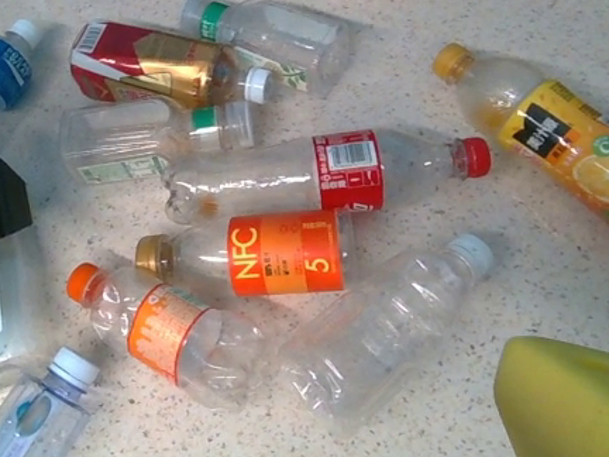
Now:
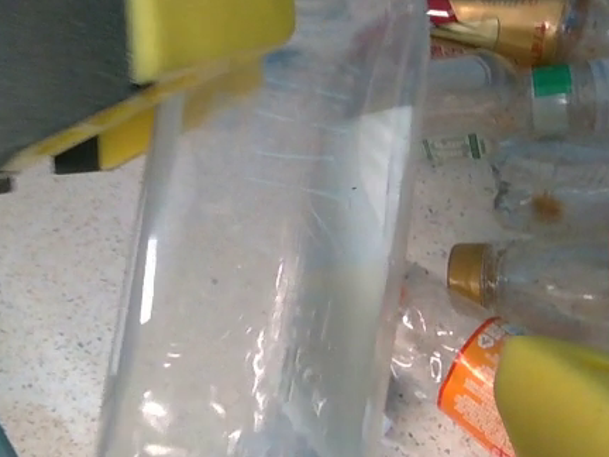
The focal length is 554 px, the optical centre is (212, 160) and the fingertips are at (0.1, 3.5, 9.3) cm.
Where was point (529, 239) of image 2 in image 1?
[191, 227]
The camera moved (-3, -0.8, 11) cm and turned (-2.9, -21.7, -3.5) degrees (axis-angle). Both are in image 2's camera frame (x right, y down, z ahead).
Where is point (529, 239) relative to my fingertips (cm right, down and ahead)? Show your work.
Same point in image 1: (191, 227)
Lens distortion: small
Without the rotation = (191, 227) rotated by (2.9, 21.7, 3.5) degrees = (404, 207)
Parallax in x = 404 - 529 = -125 px
Pixels from centre = 404 - 212 = 192 px
Depth = (focal length × move right - pixels from centre × move ahead) / parallax = (554 × (-3) - 192 × 11) / (-125) = (-1662 - 2112) / (-125) = -3774 / (-125) = 30.2 cm
Right of the camera ≈ 17.5 cm
Down from the camera ≈ 4.3 cm
From the fingertips = (right, down, depth) - fingertips = (17.5, 4.3, 30.2) - (0.1, 3.5, 9.3) = (17.4, 0.8, 20.9) cm
Between the fingers? no
